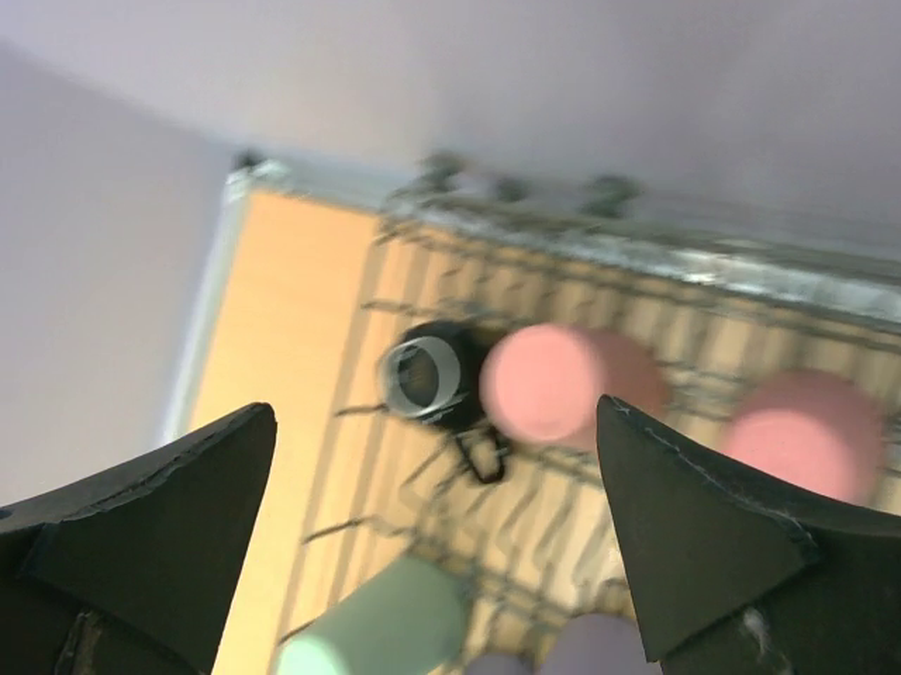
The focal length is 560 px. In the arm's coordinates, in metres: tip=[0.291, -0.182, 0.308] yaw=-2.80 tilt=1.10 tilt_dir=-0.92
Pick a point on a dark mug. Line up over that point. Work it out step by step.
Dark mug: at (432, 366)
Spot straight below the gripper: (650, 414)
Offset right in the picture ≈ -0.100 m
Offset up in the picture ≈ 0.030 m
Picture right, in the arm's axes = (cos(yaw), sin(yaw)) = (cos(-2.80), sin(-2.80)) = (-0.942, -0.335)
Picture up, in the arm's axes = (-sin(yaw), cos(yaw)) = (0.335, -0.942)
Move = offset right * picture right + offset up * picture up = -0.100 * (-0.942, -0.335) + 0.030 * (0.335, -0.942) = (0.104, 0.005) m
Goal = tip + move = (0.291, -0.182) + (0.104, 0.005) = (0.395, -0.177) m
Length of the move = sqrt(0.104^2 + 0.005^2) = 0.104 m
Lined up to begin with (within 0.02 m)? 0.104 >= 0.02, so no
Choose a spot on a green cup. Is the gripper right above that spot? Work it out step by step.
Green cup: at (401, 622)
Spot straight below the gripper: (650, 414)
Offset right in the picture ≈ -0.160 m
Offset up in the picture ≈ -0.142 m
Picture right, in the arm's axes = (cos(yaw), sin(yaw)) = (cos(-2.80), sin(-2.80)) = (-0.942, -0.335)
Picture up, in the arm's axes = (-sin(yaw), cos(yaw)) = (0.335, -0.942)
Move = offset right * picture right + offset up * picture up = -0.160 * (-0.942, -0.335) + (-0.142) * (0.335, -0.942) = (0.103, 0.187) m
Goal = tip + move = (0.291, -0.182) + (0.103, 0.187) = (0.394, 0.005) m
Length of the move = sqrt(0.103^2 + 0.187^2) = 0.213 m
Lined up (within 0.02 m)? 0.213 >= 0.02, so no
